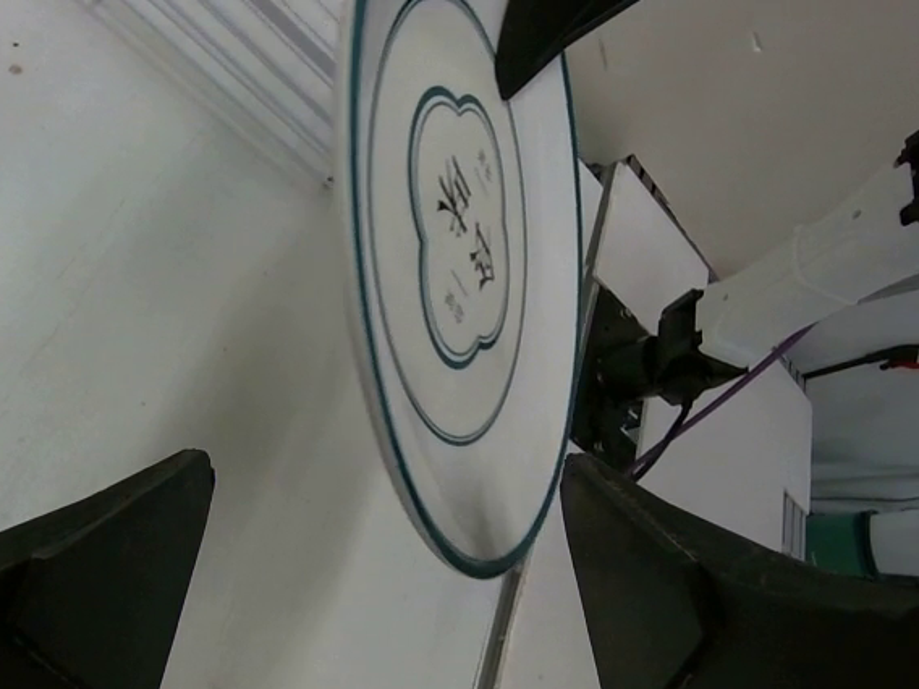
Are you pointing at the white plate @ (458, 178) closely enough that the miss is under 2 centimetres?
Nope
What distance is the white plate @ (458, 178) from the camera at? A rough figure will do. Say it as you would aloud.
Seventeen centimetres
